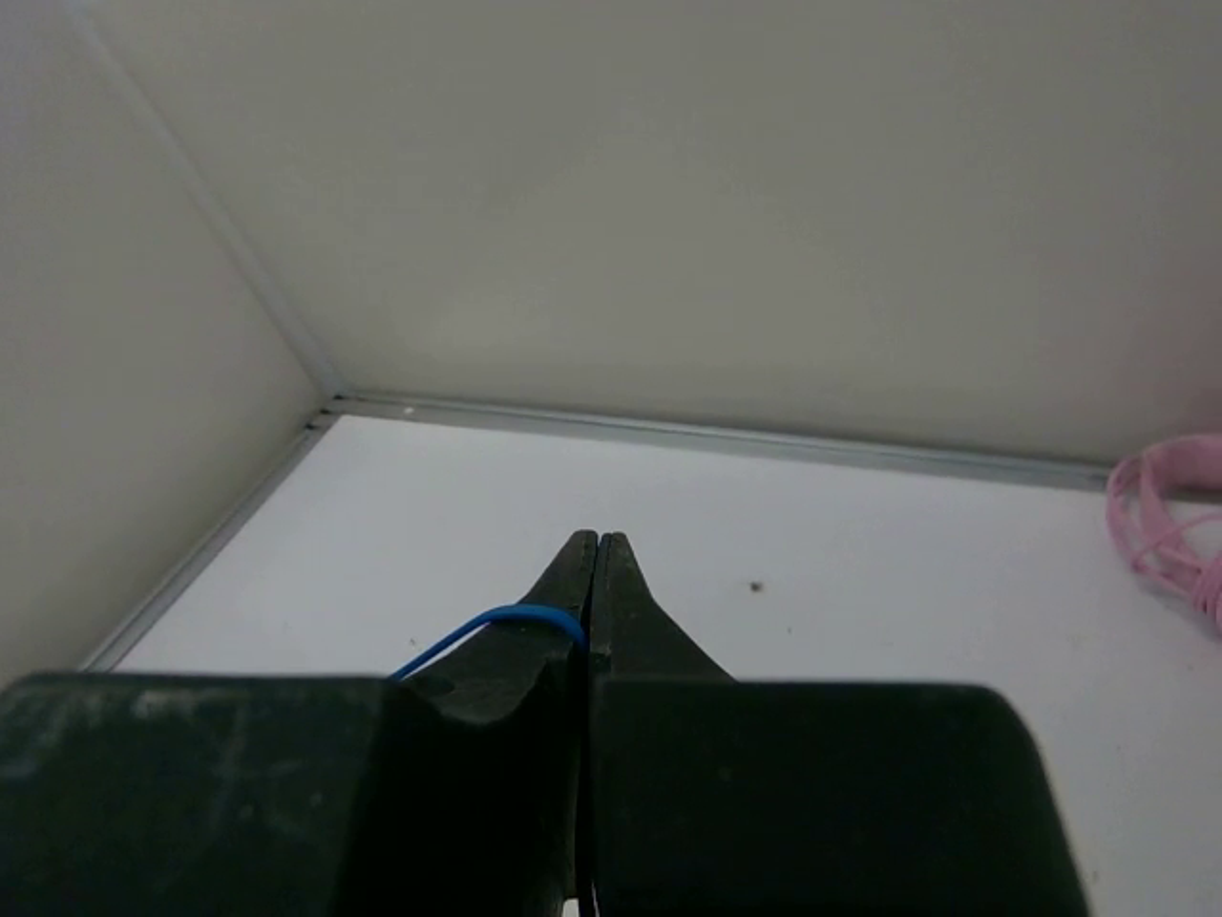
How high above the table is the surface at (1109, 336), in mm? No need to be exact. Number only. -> 124
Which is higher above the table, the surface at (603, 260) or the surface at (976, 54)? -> surface at (976, 54)
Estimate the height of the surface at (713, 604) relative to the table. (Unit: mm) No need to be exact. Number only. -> 0
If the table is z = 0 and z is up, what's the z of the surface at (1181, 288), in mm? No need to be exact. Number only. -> 166
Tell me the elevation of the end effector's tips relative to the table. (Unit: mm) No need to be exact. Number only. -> 389
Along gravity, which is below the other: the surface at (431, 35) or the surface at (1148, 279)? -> surface at (1148, 279)
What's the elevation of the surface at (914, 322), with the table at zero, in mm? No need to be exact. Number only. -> 130
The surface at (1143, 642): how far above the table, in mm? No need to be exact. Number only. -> 0
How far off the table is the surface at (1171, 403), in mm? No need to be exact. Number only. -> 65
